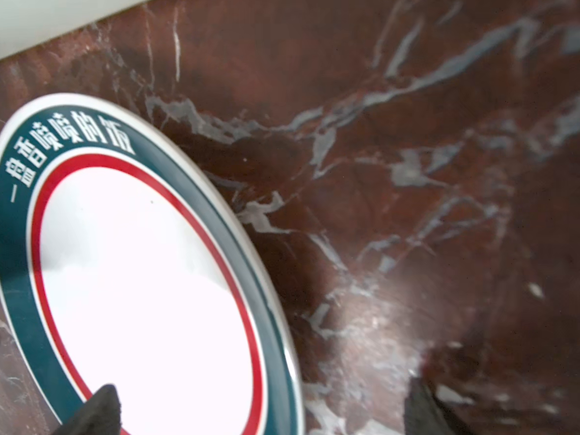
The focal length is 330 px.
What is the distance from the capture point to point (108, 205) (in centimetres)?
13.0

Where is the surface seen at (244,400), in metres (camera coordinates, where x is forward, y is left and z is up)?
(0.124, 0.017, -0.064)

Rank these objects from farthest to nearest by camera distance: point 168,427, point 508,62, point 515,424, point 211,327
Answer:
point 168,427 > point 211,327 > point 515,424 > point 508,62

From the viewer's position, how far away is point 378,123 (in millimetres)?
86

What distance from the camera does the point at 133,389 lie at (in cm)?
16.0

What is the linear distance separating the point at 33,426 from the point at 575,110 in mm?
373

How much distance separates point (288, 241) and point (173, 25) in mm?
74

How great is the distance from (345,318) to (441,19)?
7.8 cm

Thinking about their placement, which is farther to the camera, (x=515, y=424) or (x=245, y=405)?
(x=245, y=405)

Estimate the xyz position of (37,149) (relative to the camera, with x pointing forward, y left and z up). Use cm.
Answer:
(13.0, 10.7, 2.7)

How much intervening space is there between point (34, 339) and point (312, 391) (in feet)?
0.54

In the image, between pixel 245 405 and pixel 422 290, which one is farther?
pixel 245 405

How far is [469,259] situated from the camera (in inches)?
3.39

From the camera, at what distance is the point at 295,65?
9.0cm

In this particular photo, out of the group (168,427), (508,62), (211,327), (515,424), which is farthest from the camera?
(168,427)

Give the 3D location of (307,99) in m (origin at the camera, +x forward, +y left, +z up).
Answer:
(0.091, -0.004, 0.030)

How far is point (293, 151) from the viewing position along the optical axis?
0.319ft

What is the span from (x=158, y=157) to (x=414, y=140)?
0.235 ft

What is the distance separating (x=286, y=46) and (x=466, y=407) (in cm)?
10.5

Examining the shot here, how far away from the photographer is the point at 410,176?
0.09 m

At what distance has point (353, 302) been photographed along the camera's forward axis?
10.3 centimetres

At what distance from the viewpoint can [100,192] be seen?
12.9 cm

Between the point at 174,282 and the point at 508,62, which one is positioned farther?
the point at 174,282
